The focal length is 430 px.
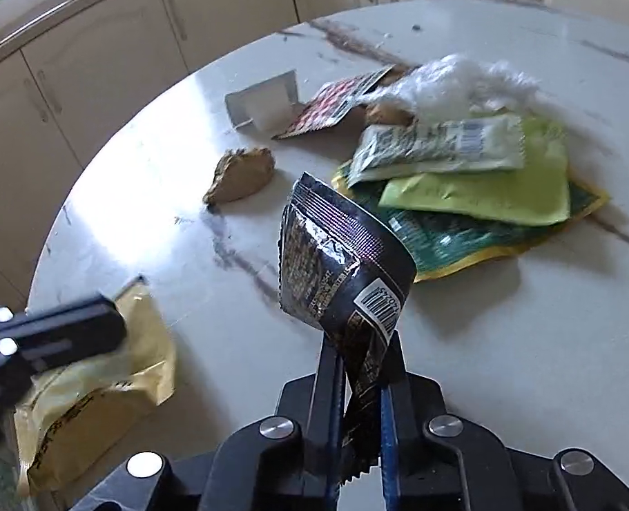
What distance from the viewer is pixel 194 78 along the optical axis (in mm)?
367

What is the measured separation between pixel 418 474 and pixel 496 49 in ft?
1.075

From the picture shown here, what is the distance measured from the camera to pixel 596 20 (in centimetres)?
31.1

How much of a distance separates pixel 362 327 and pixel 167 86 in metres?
1.272

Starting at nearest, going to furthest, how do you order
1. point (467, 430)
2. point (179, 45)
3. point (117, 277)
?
1. point (467, 430)
2. point (117, 277)
3. point (179, 45)

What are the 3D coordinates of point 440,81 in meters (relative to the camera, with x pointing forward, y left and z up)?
(0.191, -0.060, 0.085)

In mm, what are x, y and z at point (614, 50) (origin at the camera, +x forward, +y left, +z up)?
(264, -250, 173)

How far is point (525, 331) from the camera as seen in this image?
0.455 ft

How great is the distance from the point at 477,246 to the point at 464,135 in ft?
0.167

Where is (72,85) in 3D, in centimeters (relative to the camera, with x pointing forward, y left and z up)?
(97.4, 67.6, 45.2)

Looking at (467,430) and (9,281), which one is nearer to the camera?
(467,430)

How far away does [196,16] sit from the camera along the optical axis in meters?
1.092

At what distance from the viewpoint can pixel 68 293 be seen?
0.686ft

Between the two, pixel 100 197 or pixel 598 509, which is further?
pixel 100 197

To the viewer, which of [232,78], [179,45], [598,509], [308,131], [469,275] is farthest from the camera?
[179,45]

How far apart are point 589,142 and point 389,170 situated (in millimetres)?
121

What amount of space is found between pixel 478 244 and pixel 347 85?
5.41 inches

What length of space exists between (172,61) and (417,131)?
46.16 inches

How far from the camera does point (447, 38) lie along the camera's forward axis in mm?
319

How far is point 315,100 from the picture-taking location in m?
0.262

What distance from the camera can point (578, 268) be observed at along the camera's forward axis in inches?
5.87

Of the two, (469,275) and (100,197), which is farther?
(100,197)

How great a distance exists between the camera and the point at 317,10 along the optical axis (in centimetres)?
118.6
